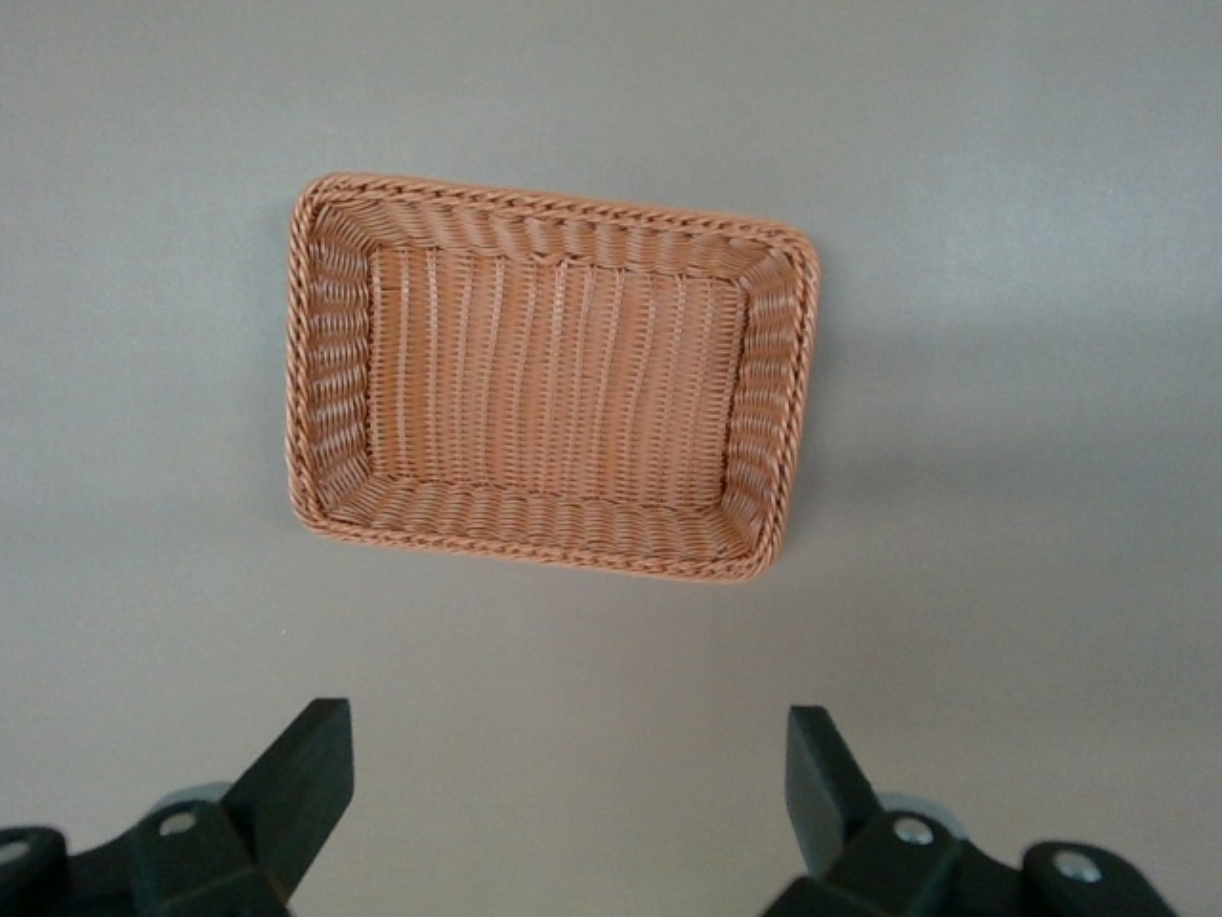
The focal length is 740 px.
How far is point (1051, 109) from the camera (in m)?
0.519
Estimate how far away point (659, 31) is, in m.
0.510
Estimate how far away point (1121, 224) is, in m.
0.534
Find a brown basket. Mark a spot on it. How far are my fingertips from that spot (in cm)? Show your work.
Where the fingertips would meet: pixel (570, 746), depth ≈ 16.4 cm
Brown basket: pixel (537, 377), depth ≈ 55.3 cm
Ahead = object depth - fingertip depth = 55.3 - 16.4 = 38.9 cm
Right of the fingertips ≈ -4.9 cm
Down from the fingertips ≈ -12.9 cm
Distance = √(ahead² + right² + down²) = √(38.9² + (-4.9)² + (-12.9)²) = 41.3 cm
